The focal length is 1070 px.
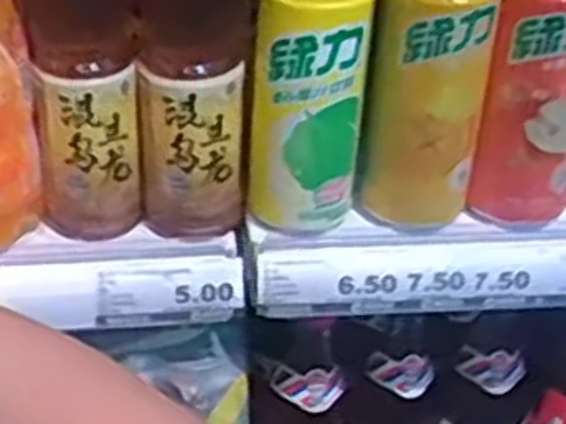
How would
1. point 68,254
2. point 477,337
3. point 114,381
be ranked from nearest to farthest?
point 114,381 < point 68,254 < point 477,337

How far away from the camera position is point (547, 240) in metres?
0.648

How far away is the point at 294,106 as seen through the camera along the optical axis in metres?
0.596

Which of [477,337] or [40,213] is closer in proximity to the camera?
[40,213]

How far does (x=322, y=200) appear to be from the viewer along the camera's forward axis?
63.0 centimetres

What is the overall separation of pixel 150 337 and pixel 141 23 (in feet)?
0.697

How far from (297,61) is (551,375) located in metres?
0.326

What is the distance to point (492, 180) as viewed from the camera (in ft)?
2.097

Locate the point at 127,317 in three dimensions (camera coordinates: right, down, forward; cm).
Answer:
(-9.3, 6.4, 63.9)

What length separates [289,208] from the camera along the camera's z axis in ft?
2.088

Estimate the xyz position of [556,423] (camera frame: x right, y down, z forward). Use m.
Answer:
(0.192, 0.149, 0.765)

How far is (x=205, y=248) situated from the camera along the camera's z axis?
637 millimetres

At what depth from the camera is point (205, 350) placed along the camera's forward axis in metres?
0.695

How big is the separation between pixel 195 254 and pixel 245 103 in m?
0.096

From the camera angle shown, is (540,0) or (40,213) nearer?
(540,0)

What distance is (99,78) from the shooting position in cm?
59.7

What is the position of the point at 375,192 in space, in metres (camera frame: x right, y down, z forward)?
(0.055, -0.012, 0.642)

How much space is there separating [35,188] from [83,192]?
2.9cm

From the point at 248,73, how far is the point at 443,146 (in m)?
0.117

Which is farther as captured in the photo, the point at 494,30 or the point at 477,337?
the point at 477,337

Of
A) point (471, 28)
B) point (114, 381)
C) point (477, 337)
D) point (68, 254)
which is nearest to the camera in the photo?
point (114, 381)

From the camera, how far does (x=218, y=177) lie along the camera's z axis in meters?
0.626

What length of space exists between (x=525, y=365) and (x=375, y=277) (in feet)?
0.576
